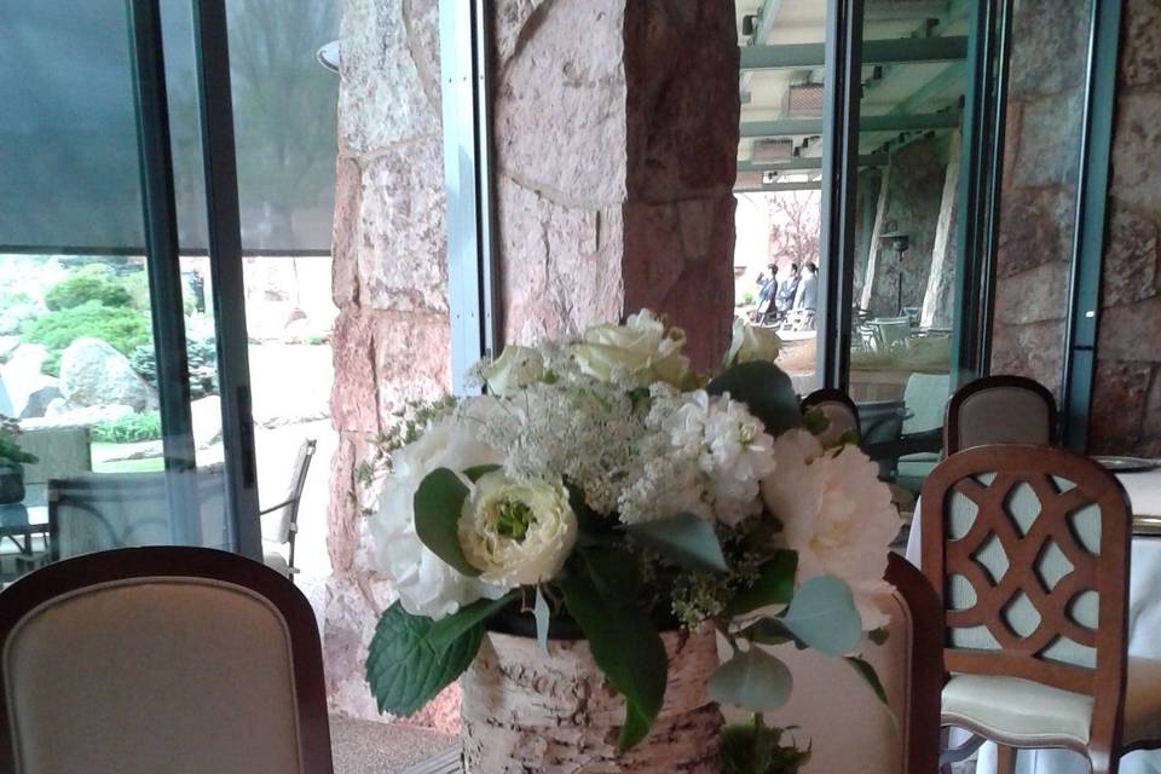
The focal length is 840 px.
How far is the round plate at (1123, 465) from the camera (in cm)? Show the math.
Endpoints: (1095, 460), (1160, 462)
Real size ≈ 19.5 cm
Size in pixels = √((1160 - 1095)² + (462 - 460)²) = 65 px
Depth = focal length × real size / size in pixels = 840 × 19.5 / 65 = 252.0 cm
